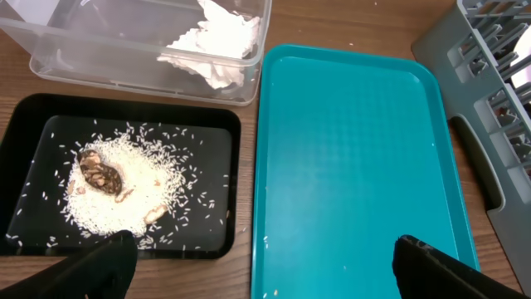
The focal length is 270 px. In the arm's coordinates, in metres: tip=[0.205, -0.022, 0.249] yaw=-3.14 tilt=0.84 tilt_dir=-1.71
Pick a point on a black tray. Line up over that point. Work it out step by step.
Black tray: at (217, 241)
Where the gripper would land: (232, 253)
Error right in the image ~ -0.019 m
Error up in the image ~ 0.014 m
Image right, in the arm's axes = (cos(yaw), sin(yaw)) = (cos(-3.14), sin(-3.14)) = (-1.000, -0.002)
Image up, in the arm's axes = (-sin(yaw), cos(yaw)) = (0.002, -1.000)
Move = error right * image right + error up * image up = -0.019 * (-1.000, -0.002) + 0.014 * (0.002, -1.000) = (0.019, -0.014) m
New position = tip + move = (0.205, -0.022) + (0.019, -0.014) = (0.224, -0.036) m
Distance to move = sqrt(0.019**2 + (-0.014)**2) = 0.024 m
Lined up before the move (within 0.02 m)? 0.024 >= 0.02, so no
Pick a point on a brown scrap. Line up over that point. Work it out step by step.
Brown scrap: at (102, 176)
Where the gripper would land: (232, 253)
Error right in the image ~ -0.158 m
Error up in the image ~ 0.082 m
Image right, in the arm's axes = (cos(yaw), sin(yaw)) = (cos(-3.14), sin(-3.14)) = (-1.000, -0.002)
Image up, in the arm's axes = (-sin(yaw), cos(yaw)) = (0.002, -1.000)
Move = error right * image right + error up * image up = -0.158 * (-1.000, -0.002) + 0.082 * (0.002, -1.000) = (0.158, -0.082) m
New position = tip + move = (0.205, -0.022) + (0.158, -0.082) = (0.363, -0.104) m
Distance to move = sqrt(0.158**2 + (-0.082)**2) = 0.178 m
Lined up before the move (within 0.02 m)? 0.178 >= 0.02, so no
